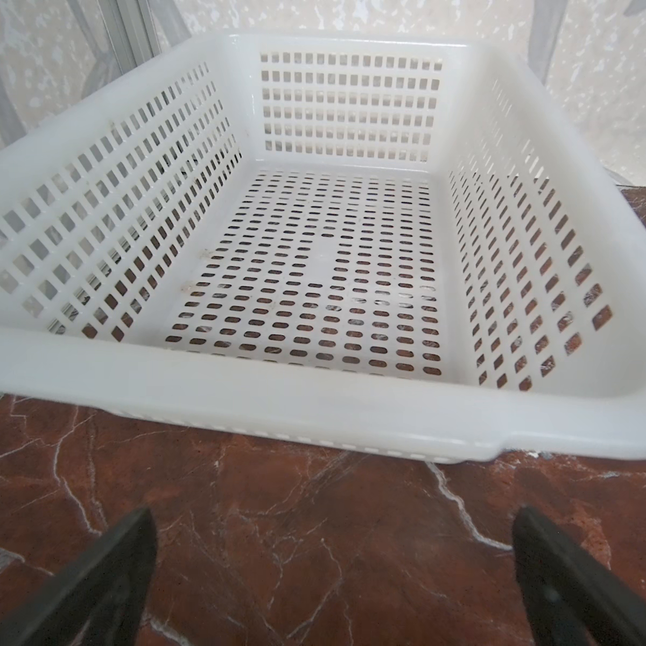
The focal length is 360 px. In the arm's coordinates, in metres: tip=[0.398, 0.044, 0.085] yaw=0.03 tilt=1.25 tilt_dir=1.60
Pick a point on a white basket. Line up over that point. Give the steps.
White basket: pixel (352, 207)
Spot straight below the gripper: (332, 596)
Error right in the image ≈ 0.021 m
Error up in the image ≈ 0.262 m
Image right, in the arm's axes = (cos(yaw), sin(yaw)) = (cos(0.03), sin(0.03)) = (1.000, 0.030)
Image up, in the arm's axes = (-sin(yaw), cos(yaw)) = (-0.030, 1.000)
Move = error right * image right + error up * image up = 0.021 * (1.000, 0.030) + 0.262 * (-0.030, 1.000) = (0.013, 0.263) m
Goal = tip + move = (0.398, 0.044) + (0.013, 0.263) = (0.411, 0.307) m
Length of the move = sqrt(0.013^2 + 0.263^2) = 0.263 m
Lined up already (within 0.02 m)? 0.263 >= 0.02, so no
